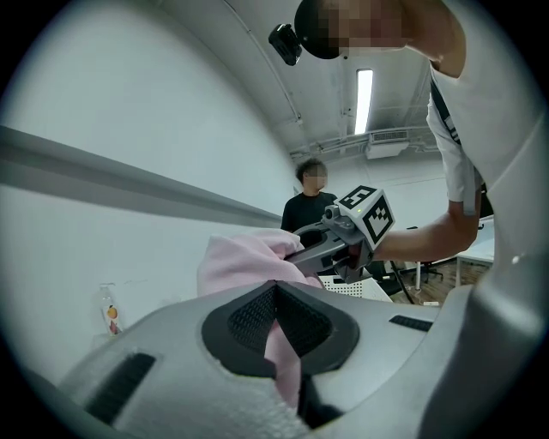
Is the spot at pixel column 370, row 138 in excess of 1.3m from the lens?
Yes.
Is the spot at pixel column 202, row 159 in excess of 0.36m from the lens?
Yes.
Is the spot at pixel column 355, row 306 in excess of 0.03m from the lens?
Yes.
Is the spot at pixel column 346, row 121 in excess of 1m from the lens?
Yes.
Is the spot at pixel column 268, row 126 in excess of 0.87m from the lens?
Yes.
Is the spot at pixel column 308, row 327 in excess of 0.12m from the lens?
No.
